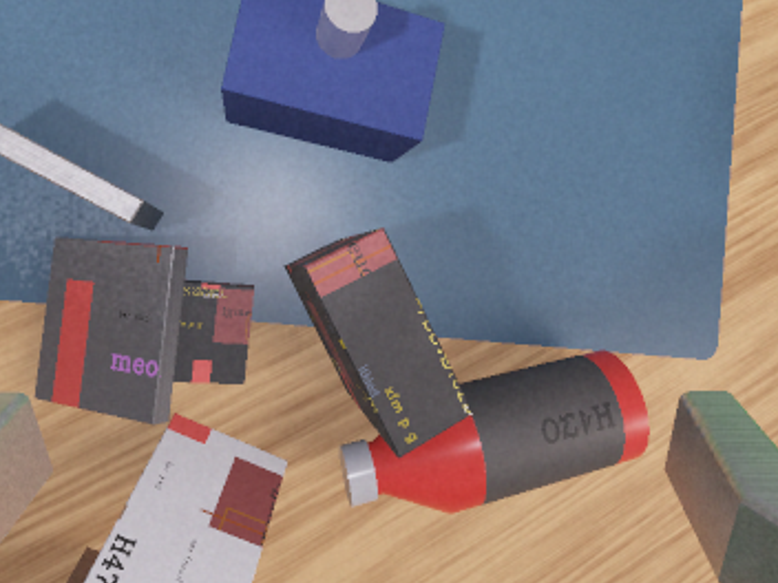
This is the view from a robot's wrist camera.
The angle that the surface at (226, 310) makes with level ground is 0 degrees.
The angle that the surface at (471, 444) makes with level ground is 17 degrees.
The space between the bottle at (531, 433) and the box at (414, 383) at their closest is 14 millimeters.
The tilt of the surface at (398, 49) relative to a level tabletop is 0 degrees.
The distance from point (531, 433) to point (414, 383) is 108 millimeters.
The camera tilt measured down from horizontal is 77 degrees.
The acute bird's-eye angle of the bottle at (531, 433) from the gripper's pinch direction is 10 degrees.
